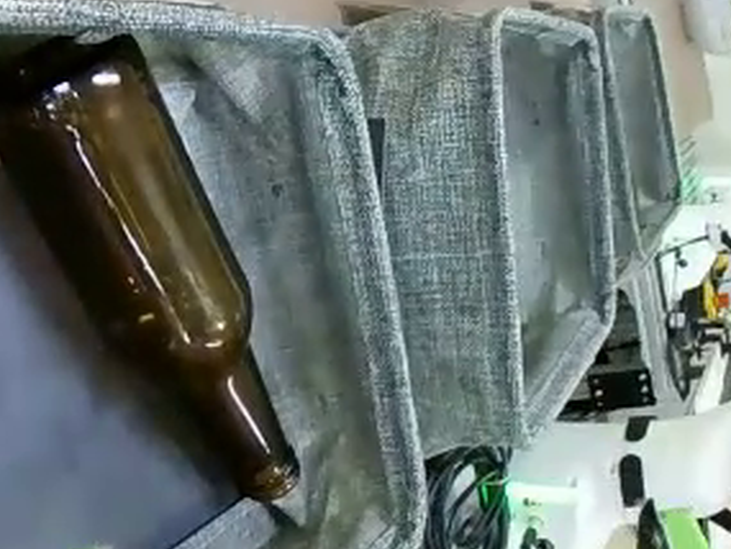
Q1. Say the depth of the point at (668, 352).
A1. 196.6 cm

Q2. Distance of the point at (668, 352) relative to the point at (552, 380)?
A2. 152.2 cm

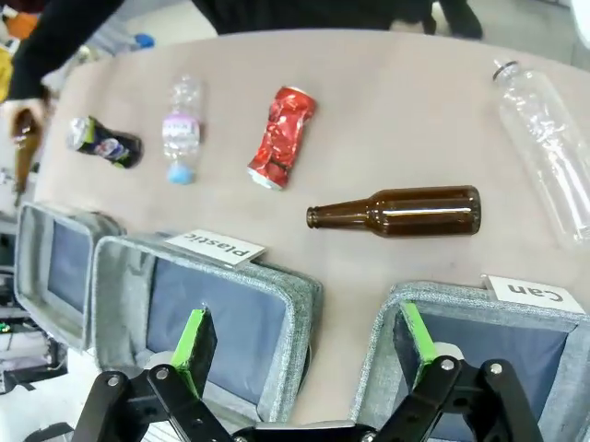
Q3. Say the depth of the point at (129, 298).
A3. 47.0 cm

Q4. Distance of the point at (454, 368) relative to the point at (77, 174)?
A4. 73.6 cm

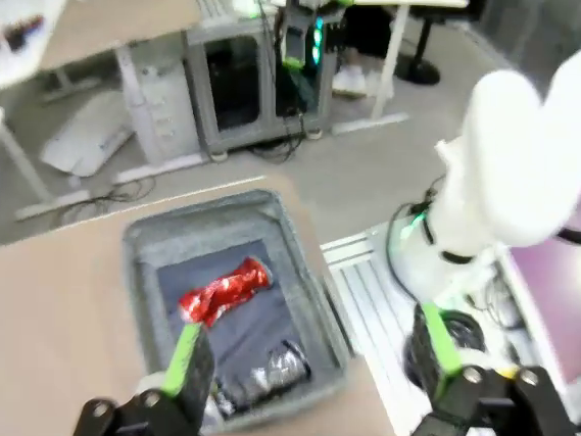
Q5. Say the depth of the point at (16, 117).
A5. 195.7 cm

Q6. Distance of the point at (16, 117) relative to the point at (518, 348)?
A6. 283.7 cm

